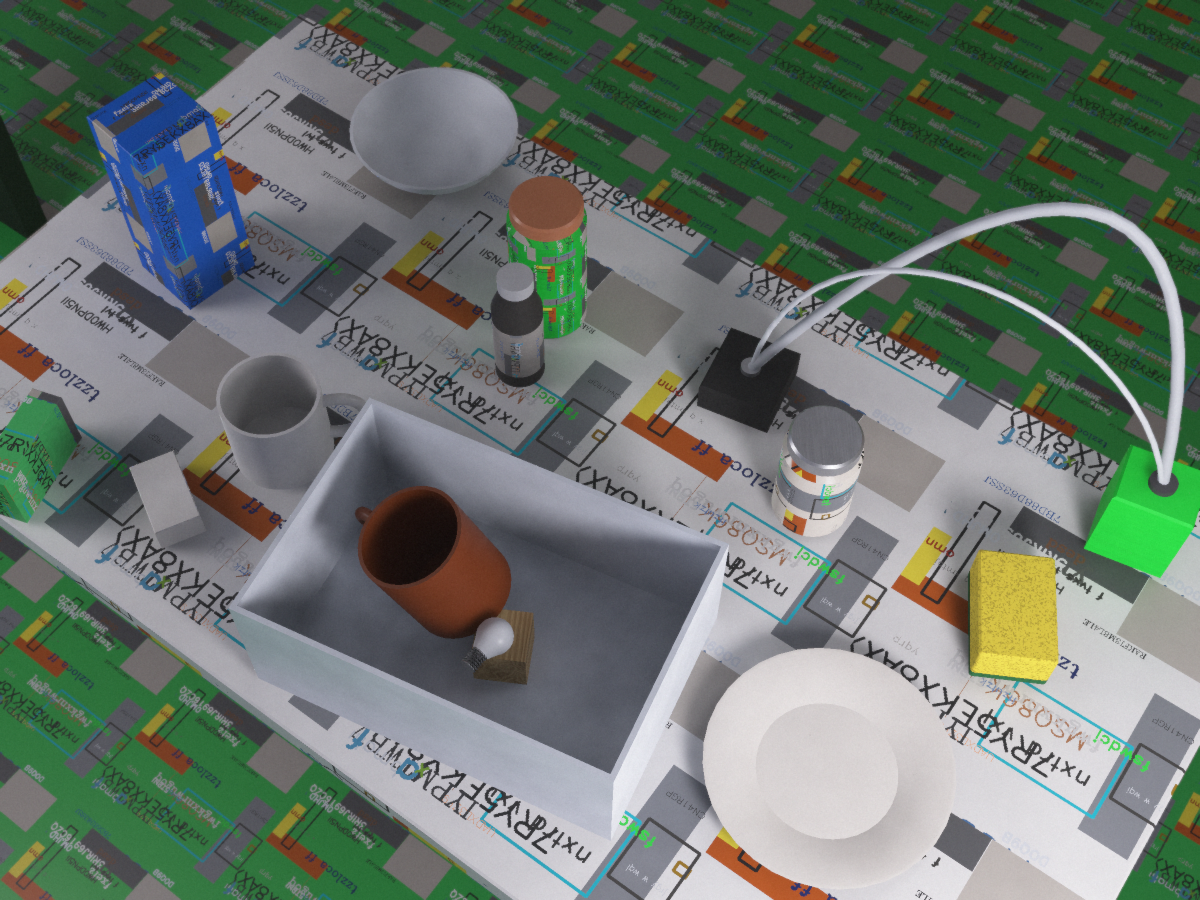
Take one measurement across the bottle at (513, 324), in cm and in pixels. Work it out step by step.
Real size ≈ 4.1 cm
Endpoints: (492, 326), (542, 323)
Size in the image = √((542 − 492)² + (326 − 323)²) = 50 px
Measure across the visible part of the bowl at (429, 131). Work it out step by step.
Real size ≈ 15.7 cm
Endpoints: (350, 131), (517, 131)
Size in the image = 517 − 350 = 167 px
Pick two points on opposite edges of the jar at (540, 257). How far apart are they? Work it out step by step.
Real size ≈ 6.5 cm
Endpoints: (508, 257), (586, 257)
Size in the image = 586 − 508 = 78 px
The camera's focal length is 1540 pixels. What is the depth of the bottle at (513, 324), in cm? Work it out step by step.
Distance from the camera = focal length × real size / size in the image = 1540 × 4.1 / 50 = 126.3 cm
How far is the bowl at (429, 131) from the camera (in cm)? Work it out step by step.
Distance from the camera = focal length × real size / size in the image = 1540 × 15.7 / 167 = 144.8 cm
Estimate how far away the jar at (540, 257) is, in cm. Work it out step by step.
Distance from the camera = focal length × real size / size in the image = 1540 × 6.5 / 78 = 128.3 cm
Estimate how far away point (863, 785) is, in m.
1.143
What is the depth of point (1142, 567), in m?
1.240
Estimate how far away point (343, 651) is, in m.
1.198
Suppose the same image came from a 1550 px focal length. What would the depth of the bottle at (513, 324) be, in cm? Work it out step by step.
Distance from the camera = focal length × real size / size in the image = 1550 × 4.1 / 50 = 127.1 cm
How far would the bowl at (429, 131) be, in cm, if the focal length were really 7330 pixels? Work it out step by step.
Distance from the camera = focal length × real size / size in the image = 7330 × 15.7 / 167 = 689.1 cm
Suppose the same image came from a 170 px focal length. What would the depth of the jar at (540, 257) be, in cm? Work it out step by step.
Distance from the camera = focal length × real size / size in the image = 170 × 6.5 / 78 = 14.2 cm
